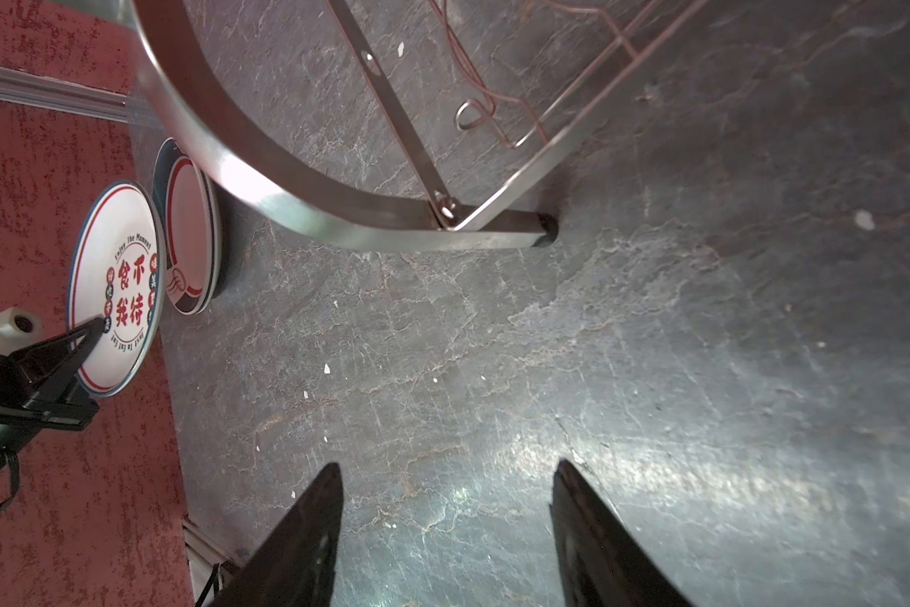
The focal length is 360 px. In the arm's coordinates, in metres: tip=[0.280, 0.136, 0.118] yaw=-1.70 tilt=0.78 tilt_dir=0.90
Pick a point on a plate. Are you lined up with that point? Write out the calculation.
Plate: at (116, 265)
Going straight down, the gripper lands at: (588, 378)
Error right in the picture ≈ -0.446 m
Error up in the picture ≈ 0.040 m
Picture right, in the arm's axes = (cos(yaw), sin(yaw)) = (cos(-1.70), sin(-1.70)) = (-0.129, -0.992)
Picture up, in the arm's axes = (-sin(yaw), cos(yaw)) = (0.992, -0.129)
Move = error right * picture right + error up * picture up = -0.446 * (-0.129, -0.992) + 0.040 * (0.992, -0.129) = (0.097, 0.437) m
New position = tip + move = (0.280, 0.136) + (0.097, 0.437) = (0.377, 0.573) m
Distance to move = sqrt(0.097^2 + 0.437^2) = 0.448 m
Lined up (within 0.02 m)? 0.448 >= 0.02, so no
